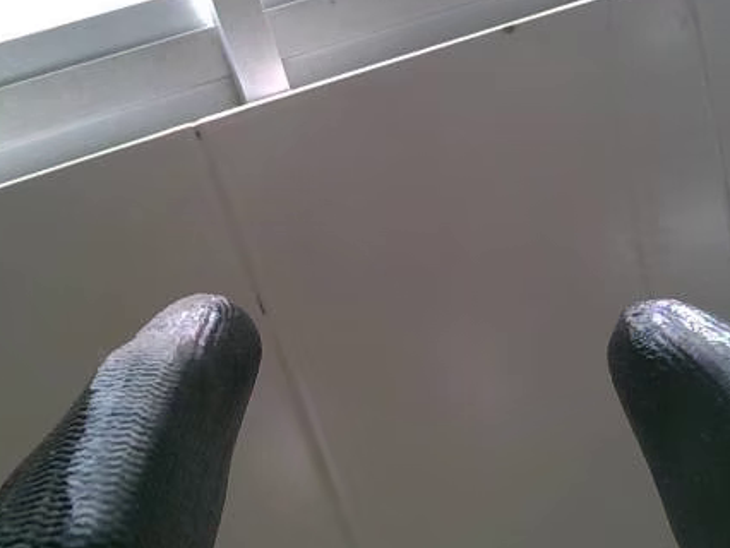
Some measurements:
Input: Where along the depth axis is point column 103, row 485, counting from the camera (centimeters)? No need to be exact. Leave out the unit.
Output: 6
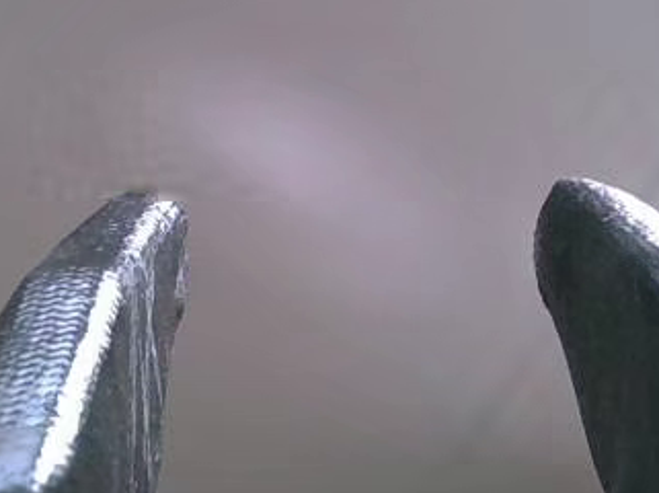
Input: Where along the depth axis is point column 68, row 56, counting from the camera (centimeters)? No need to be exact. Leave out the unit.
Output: 18
